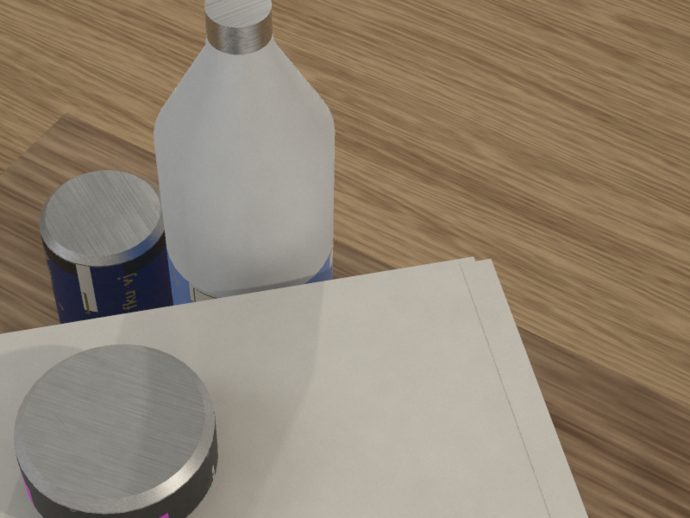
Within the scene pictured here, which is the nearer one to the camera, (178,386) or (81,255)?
(178,386)

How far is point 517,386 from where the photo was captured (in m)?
0.664

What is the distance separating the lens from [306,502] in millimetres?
624

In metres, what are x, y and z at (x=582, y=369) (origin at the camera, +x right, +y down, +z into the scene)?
(0.148, 0.069, 0.896)

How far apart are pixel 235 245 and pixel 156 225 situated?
0.445 ft

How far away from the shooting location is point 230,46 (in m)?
0.637

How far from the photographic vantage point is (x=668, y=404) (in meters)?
0.880

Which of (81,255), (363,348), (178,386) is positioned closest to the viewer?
(178,386)

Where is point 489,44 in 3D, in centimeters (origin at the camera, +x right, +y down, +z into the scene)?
(20.1, -29.8, 199.6)

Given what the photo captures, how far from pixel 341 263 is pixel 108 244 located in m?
0.190

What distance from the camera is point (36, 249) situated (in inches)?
37.43

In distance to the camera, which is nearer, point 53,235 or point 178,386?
point 178,386

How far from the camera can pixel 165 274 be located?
0.847 metres

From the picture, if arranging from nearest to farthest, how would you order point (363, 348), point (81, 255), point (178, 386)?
point (178, 386), point (363, 348), point (81, 255)

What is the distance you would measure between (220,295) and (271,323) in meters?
0.053

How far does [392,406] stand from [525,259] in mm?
1110

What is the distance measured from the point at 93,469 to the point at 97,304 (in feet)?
0.824

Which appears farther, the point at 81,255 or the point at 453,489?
the point at 81,255

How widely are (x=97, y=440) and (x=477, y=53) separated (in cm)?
145.6

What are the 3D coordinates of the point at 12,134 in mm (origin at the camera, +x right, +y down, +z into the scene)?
(-433, -162, 1868)

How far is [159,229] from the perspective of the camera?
0.821 meters

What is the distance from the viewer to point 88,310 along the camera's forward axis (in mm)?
839

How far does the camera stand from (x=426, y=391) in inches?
26.06
